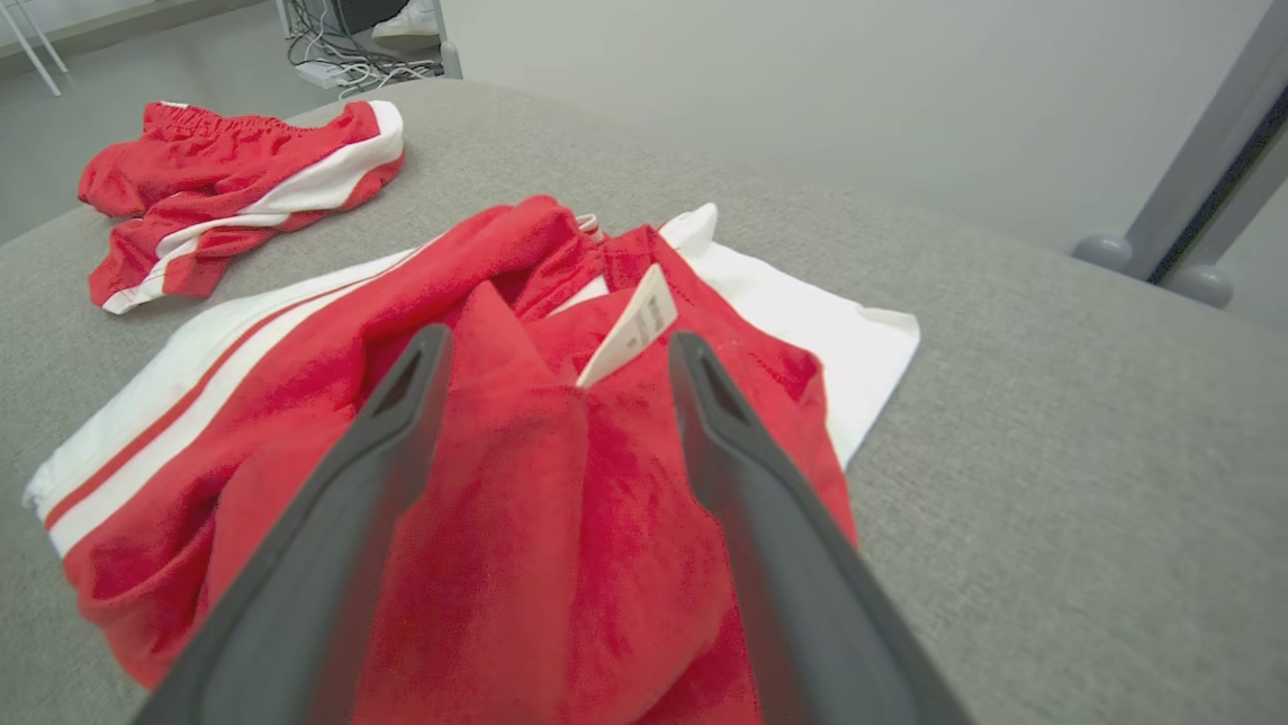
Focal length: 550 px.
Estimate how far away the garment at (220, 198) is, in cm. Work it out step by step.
Physical size ≈ 17.4 cm
Edges: (101, 212), (389, 179)
Apparent size = √((389 − 101)² + (212 − 179)²) = 290 px
Distance from the camera = focal length × physical size ÷ apparent size = 550 × 17.4 ÷ 290 = 33.0 cm
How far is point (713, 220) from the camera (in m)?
0.232
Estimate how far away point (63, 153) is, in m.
1.502
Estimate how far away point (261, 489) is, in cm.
11.7
